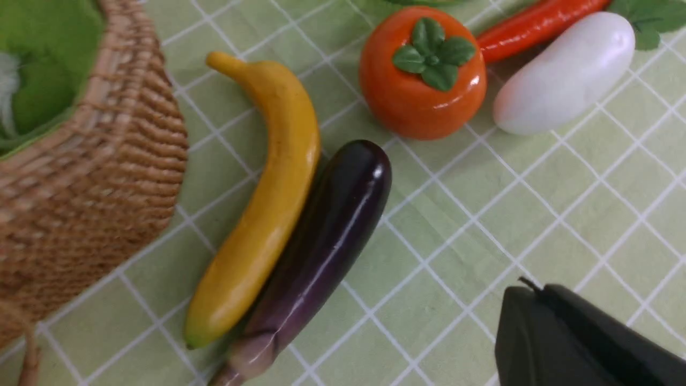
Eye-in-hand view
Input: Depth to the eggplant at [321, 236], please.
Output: 27.6 centimeters
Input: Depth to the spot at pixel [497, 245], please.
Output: 33.2 centimeters
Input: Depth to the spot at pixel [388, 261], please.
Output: 31.6 centimeters
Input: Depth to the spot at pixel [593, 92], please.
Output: 33.2 centimeters
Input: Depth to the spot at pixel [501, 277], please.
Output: 32.3 centimeters
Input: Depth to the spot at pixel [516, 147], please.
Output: 36.7 centimeters
